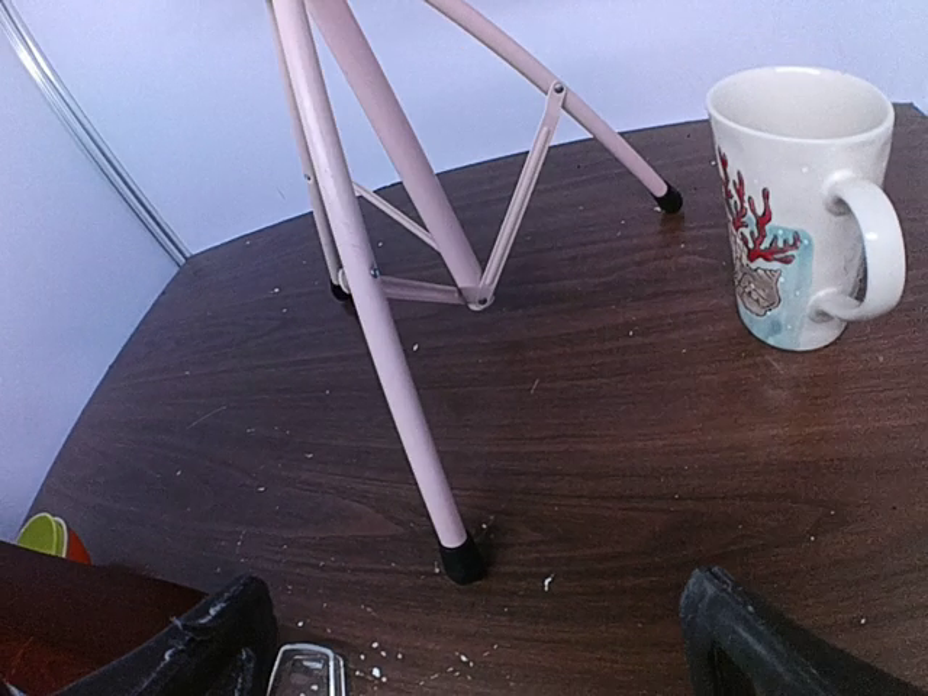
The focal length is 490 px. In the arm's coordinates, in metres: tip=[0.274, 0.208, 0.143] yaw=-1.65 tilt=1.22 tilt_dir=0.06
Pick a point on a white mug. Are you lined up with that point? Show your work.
White mug: pixel (804, 274)
Going straight down, the gripper lands at: (590, 670)
Offset right in the image ~ 0.145 m
Offset up in the image ~ 0.137 m
Image right, in the arm's axes = (cos(yaw), sin(yaw)) = (cos(-1.65), sin(-1.65)) = (-0.079, -0.997)
Image up, in the arm's axes = (-sin(yaw), cos(yaw)) = (0.997, -0.079)
Move = offset right * image right + offset up * image up = 0.145 * (-0.079, -0.997) + 0.137 * (0.997, -0.079) = (0.125, -0.155) m
Goal = tip + move = (0.274, 0.208) + (0.125, -0.155) = (0.399, 0.053) m
Distance to move = sqrt(0.125**2 + (-0.155)**2) = 0.199 m
Lined up (within 0.02 m)? 0.199 >= 0.02, so no
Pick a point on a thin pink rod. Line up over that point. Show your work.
Thin pink rod: pixel (543, 79)
Going straight down, the gripper lands at: (590, 670)
Offset right in the image ~ 0.052 m, after correcting for the viewing angle (in raw pixels, the point is left of the landing spot)
Offset up in the image ~ 0.267 m
Image right, in the arm's axes = (cos(yaw), sin(yaw)) = (cos(-1.65), sin(-1.65)) = (-0.079, -0.997)
Image up, in the arm's axes = (-sin(yaw), cos(yaw)) = (0.997, -0.079)
Move = offset right * image right + offset up * image up = 0.052 * (-0.079, -0.997) + 0.267 * (0.997, -0.079) = (0.262, -0.073) m
Goal = tip + move = (0.274, 0.208) + (0.262, -0.073) = (0.536, 0.135) m
Distance to move = sqrt(0.262**2 + (-0.073)**2) = 0.272 m
Lined up before the move (within 0.02 m)? 0.272 >= 0.02, so no
